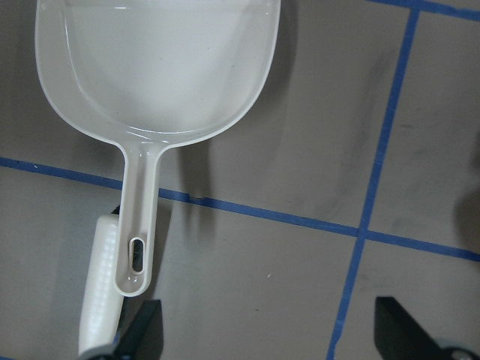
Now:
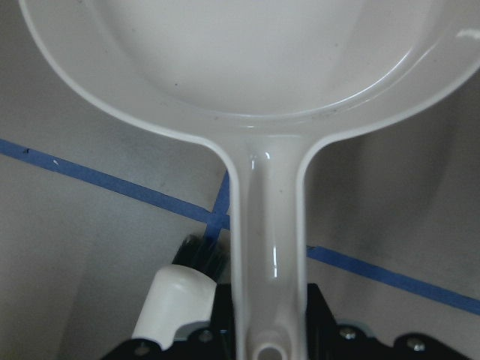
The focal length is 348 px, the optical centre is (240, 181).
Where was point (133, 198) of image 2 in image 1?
[88, 183]
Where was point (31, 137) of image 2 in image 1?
[17, 151]
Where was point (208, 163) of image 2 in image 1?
hidden
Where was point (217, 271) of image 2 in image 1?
hidden
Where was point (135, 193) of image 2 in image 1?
[88, 180]
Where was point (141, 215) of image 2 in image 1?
[94, 194]
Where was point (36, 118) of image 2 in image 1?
[18, 139]
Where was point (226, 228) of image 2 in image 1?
hidden
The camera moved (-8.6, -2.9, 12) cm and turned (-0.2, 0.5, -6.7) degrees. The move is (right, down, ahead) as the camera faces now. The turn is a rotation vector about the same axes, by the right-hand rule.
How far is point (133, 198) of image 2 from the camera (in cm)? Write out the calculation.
Match in image 1: (88, 183)
Lens distortion: small
Without the rotation = (88, 183) rotated by (0.2, -0.5, 6.7) degrees = (85, 164)
Disparity in x = 85 - 133 = -48 px
Pixels from centre = 85 - 240 = -155 px
Depth = (focal length · move right - pixels from centre · move ahead) / disparity = (348 · (-8.6) - (-155) · 12) / (-48) = (-2992.8 - (-1860)) / (-48) = -1132.8 / (-48) = 23.6 cm
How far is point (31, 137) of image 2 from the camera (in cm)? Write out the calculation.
Match in image 1: (17, 151)
Lens distortion: small
Without the rotation = (17, 151) rotated by (0.2, -0.5, 6.7) degrees = (18, 123)
Disparity in y = 123 - 137 = -14 px
Pixels from centre = 123 - 181 = -58 px
Depth = (focal length · move down - pixels from centre · move ahead) / disparity = (348 · (-2.9) - (-58) · 12) / (-14) = (-1009.2 - (-696)) / (-14) = -313.2 / (-14) = 22.4 cm
